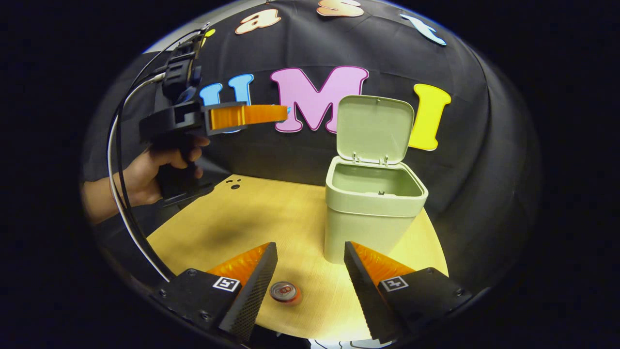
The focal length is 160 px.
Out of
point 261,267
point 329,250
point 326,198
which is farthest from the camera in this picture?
point 329,250

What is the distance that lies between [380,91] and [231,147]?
2.401 feet

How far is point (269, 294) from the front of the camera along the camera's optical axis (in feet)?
0.89

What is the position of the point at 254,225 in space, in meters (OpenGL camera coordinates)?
(-0.207, -0.190, -0.529)

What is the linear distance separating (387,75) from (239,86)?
1.858ft

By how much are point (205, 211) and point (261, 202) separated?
283 mm

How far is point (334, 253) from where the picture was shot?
0.34 metres

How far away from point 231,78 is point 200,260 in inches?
31.23

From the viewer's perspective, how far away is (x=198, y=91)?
488mm

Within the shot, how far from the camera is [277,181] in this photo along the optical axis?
83.9cm

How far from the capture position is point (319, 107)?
49.5cm

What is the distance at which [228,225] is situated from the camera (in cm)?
51.8

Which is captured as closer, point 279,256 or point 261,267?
point 261,267

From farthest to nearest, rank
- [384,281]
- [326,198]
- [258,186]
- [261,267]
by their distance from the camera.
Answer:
[258,186] > [326,198] > [261,267] > [384,281]

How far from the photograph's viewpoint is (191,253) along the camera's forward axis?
1.179 ft

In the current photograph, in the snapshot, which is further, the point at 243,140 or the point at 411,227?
the point at 243,140

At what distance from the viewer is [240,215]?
0.58 m

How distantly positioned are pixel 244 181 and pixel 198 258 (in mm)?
579

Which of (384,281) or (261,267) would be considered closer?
(384,281)

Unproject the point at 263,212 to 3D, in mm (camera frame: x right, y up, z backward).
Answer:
(-189, -150, -600)

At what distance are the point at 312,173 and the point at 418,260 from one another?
602 millimetres

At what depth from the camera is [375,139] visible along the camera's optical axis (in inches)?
14.01

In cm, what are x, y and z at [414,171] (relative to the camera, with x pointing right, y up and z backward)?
(44.5, 4.1, -55.2)
